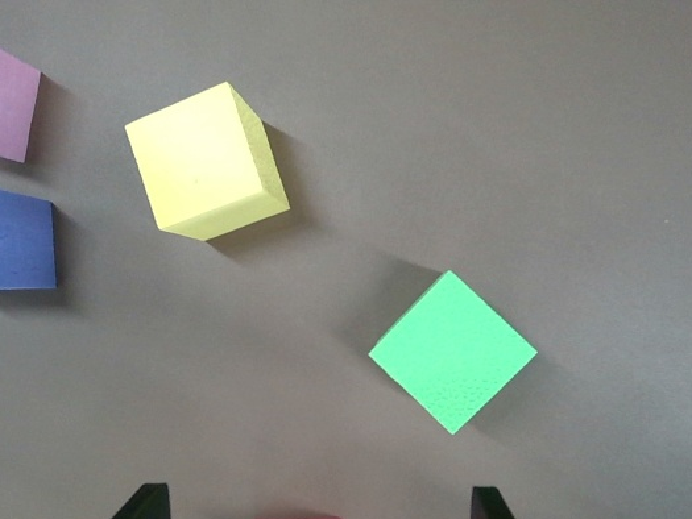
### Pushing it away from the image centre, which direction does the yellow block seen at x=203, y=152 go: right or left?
left

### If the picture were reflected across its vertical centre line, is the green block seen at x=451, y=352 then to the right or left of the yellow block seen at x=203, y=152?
left

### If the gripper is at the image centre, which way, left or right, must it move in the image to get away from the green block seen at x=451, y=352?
left

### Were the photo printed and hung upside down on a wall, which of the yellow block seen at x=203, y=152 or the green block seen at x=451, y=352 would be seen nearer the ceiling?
the green block

